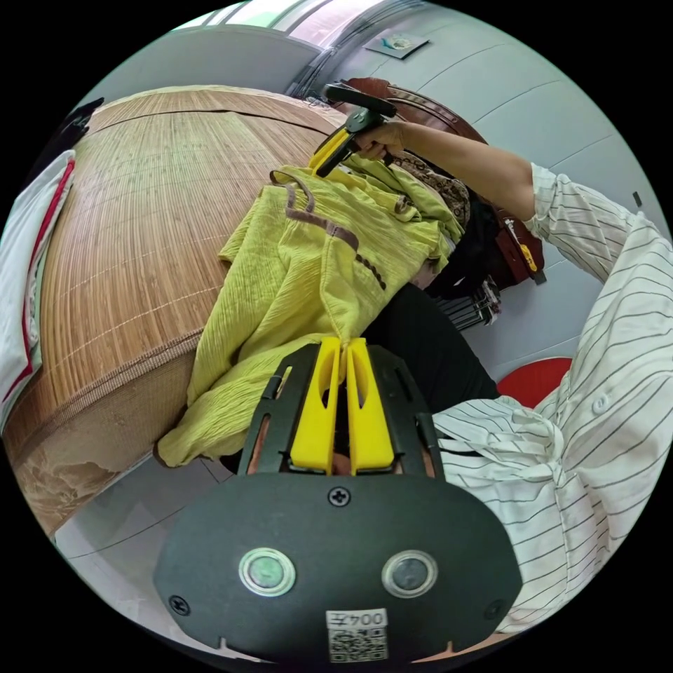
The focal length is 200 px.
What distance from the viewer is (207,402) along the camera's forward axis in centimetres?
19.7

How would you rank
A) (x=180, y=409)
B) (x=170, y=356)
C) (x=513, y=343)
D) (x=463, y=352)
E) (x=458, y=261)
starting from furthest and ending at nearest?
(x=513, y=343)
(x=458, y=261)
(x=463, y=352)
(x=180, y=409)
(x=170, y=356)

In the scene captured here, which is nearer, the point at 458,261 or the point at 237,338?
the point at 237,338

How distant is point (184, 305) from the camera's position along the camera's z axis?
175mm

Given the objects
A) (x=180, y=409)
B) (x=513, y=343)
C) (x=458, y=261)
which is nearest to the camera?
(x=180, y=409)

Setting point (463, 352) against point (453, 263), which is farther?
point (453, 263)

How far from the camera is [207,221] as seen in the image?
0.219 metres

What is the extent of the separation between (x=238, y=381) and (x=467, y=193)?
1187 millimetres

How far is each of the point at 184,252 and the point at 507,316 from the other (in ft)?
7.122

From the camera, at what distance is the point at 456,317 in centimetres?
133.6

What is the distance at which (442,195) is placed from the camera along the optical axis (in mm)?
772

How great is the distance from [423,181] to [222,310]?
3.652 ft

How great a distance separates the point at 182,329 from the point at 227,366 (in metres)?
0.066

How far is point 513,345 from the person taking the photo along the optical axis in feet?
5.078

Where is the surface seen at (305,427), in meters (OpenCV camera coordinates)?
(-0.014, 0.033, 0.071)

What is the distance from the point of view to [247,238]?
0.220 metres

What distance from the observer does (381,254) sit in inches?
15.98

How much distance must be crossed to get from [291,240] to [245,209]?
0.387ft

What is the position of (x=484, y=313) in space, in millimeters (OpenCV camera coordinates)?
(1027, -201, 1172)

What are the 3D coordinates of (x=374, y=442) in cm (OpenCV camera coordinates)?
(1.3, 3.7, 6.7)

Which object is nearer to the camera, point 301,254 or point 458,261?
point 301,254

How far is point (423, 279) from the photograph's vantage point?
0.706 m

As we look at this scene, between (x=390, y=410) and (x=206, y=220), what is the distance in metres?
0.334
